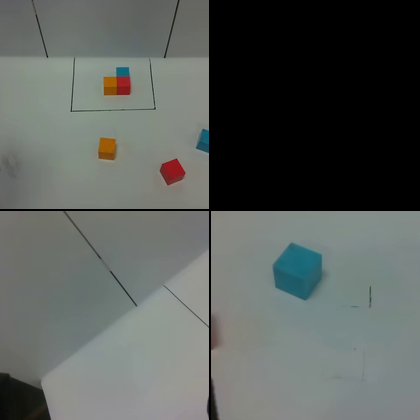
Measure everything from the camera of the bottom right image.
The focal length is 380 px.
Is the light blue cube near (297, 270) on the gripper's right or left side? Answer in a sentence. Compared with the jaws, the light blue cube near (297, 270) is off to the left.
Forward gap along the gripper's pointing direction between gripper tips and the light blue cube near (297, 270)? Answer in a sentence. Along the tool axis, the light blue cube near (297, 270) sits beyond the tool tip by 11.6 inches.
